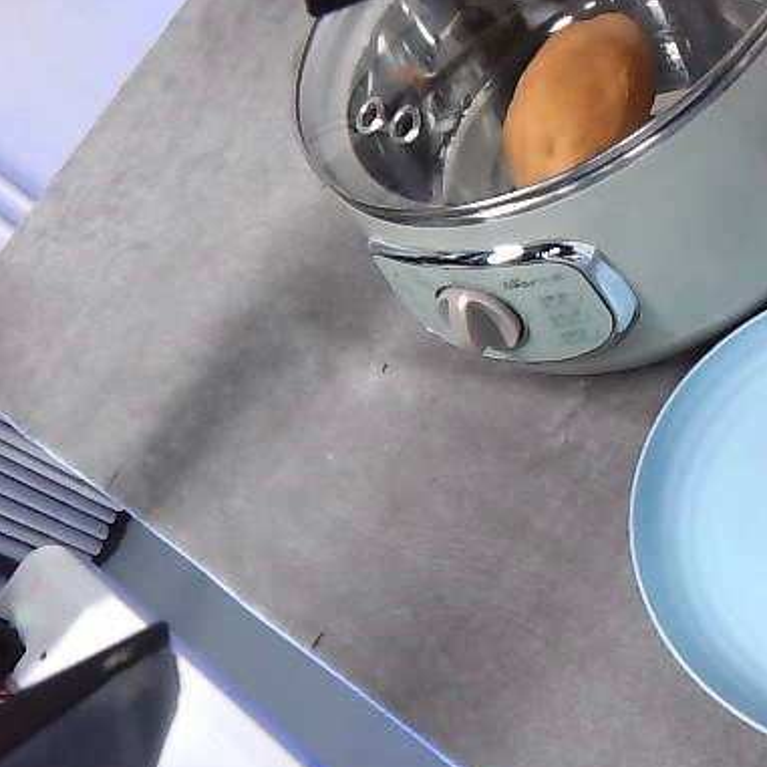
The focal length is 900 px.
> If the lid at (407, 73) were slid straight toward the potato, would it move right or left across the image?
Right
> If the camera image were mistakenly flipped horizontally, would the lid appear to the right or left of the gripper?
Right
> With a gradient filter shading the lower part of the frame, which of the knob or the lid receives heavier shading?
The knob
